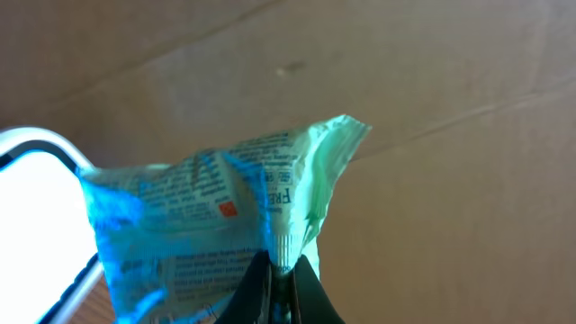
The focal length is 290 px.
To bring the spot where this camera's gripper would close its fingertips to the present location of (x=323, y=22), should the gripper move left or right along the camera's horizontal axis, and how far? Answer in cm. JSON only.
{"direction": "right", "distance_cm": 2.6}

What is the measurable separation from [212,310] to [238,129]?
0.486 ft

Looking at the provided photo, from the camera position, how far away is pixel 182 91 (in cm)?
21.2

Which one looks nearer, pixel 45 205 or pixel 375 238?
pixel 45 205

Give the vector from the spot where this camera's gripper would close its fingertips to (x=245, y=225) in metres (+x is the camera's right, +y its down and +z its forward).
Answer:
(-0.014, -0.012, 0.006)

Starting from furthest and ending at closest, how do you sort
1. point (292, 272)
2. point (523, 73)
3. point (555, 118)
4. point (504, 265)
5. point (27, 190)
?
point (504, 265) > point (555, 118) > point (523, 73) > point (27, 190) > point (292, 272)

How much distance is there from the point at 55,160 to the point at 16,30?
0.105m

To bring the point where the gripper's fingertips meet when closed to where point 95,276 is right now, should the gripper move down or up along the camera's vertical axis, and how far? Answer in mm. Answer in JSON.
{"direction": "down", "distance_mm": 28}

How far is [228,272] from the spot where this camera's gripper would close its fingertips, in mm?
22

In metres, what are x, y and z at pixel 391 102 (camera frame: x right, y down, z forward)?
(0.084, -0.046, 0.231)

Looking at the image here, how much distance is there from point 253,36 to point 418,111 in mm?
145

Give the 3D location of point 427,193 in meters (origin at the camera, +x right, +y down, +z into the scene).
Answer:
(0.138, 0.032, 0.282)

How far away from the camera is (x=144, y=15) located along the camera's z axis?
18.7 cm

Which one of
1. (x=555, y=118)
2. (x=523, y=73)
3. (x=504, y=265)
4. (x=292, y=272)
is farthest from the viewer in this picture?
(x=504, y=265)

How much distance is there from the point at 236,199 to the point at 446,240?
0.988 feet

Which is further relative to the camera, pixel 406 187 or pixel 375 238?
pixel 375 238

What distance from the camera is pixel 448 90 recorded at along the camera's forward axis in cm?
23.4

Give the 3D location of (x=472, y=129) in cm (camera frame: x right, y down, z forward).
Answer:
(16.4, -2.8, 25.4)

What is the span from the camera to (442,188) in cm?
28.2

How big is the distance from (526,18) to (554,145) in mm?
132

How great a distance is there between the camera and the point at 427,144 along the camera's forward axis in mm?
256

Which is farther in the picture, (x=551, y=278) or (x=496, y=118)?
(x=551, y=278)

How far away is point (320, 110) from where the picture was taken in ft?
0.746

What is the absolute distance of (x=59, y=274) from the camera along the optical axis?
14.1cm

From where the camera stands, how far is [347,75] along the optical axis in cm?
21.6

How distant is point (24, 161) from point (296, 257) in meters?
0.138

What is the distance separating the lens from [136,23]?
0.188 m
